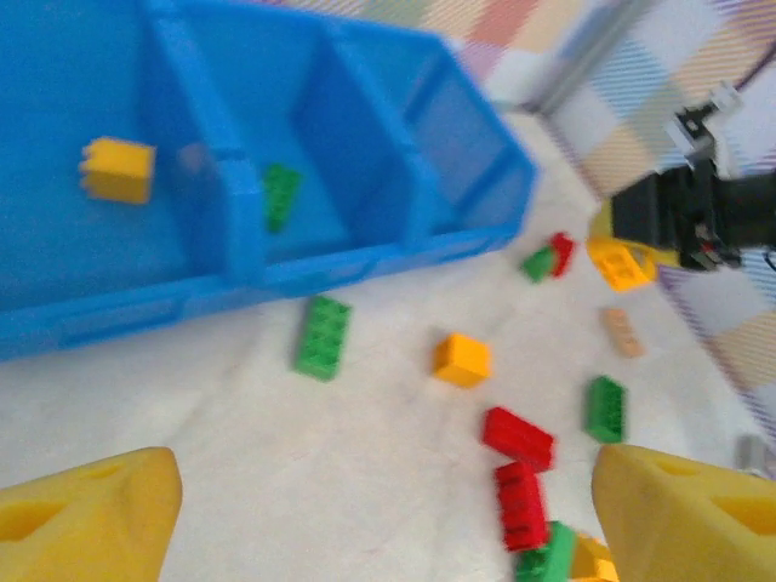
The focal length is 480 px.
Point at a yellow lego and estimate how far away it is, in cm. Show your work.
Pixel: (117, 169)
Edge pixels: (111, 200), (121, 140)
Span in pixels = sqrt((121 - 111)^2 + (200 - 140)^2) = 61 px
Actual span ≈ 4.6 cm
Distance = focal length * actual span / span in pixels = 480 * 4.6 / 61 = 36.2 cm
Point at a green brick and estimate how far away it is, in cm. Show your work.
Pixel: (608, 394)
Edge pixels: (588, 408), (624, 411)
Span in pixels = sqrt((624 - 588)^2 + (411 - 408)^2) = 36 px
Actual span ≈ 3.7 cm
Distance = focal length * actual span / span in pixels = 480 * 3.7 / 36 = 49.3 cm
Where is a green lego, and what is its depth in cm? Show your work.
Pixel: (327, 321)
Edge pixels: (314, 377), (332, 300)
Span in pixels = sqrt((332 - 314)^2 + (377 - 300)^2) = 79 px
Actual span ≈ 6.5 cm
Distance = focal length * actual span / span in pixels = 480 * 6.5 / 79 = 39.5 cm
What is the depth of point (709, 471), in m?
0.08
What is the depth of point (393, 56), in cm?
51.3
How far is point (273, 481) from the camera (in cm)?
31.8
